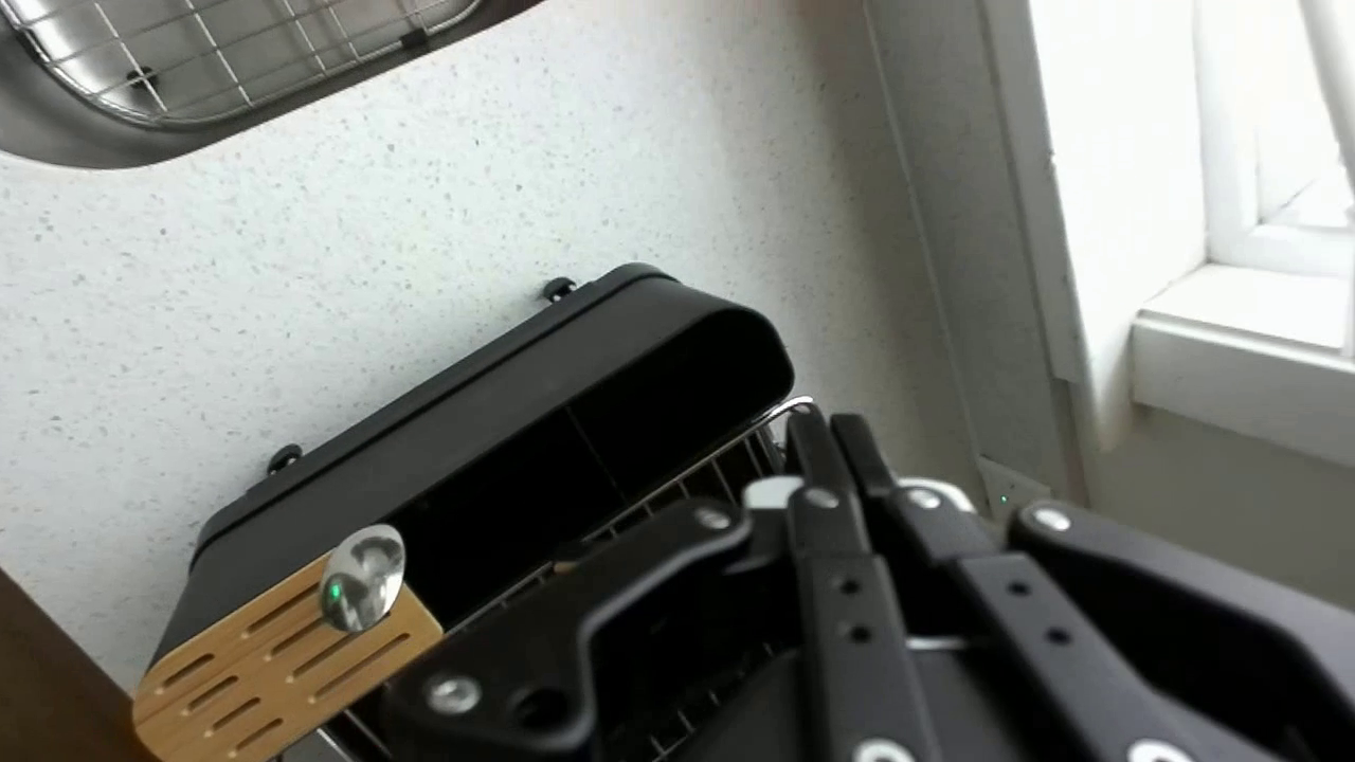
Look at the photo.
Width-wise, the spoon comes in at 29 millimetres.
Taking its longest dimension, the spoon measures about 41 millimetres.
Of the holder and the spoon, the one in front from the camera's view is the spoon.
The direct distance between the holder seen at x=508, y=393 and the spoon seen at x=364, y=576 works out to 112 millimetres.
